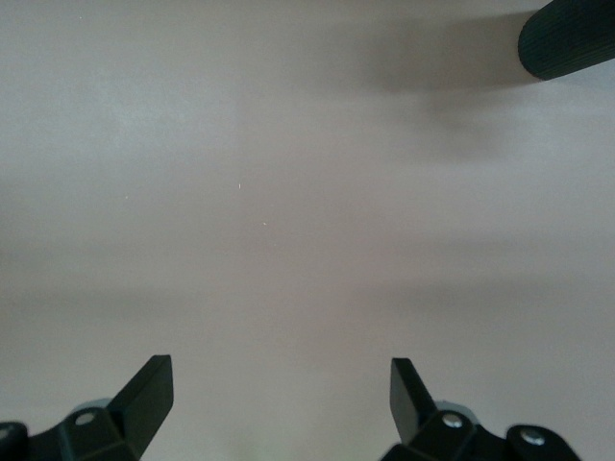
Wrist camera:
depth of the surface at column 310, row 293 around 59.1 centimetres
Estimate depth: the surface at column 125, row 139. around 54.7 centimetres
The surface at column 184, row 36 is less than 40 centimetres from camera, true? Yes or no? no
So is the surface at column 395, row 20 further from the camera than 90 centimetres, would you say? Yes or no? no
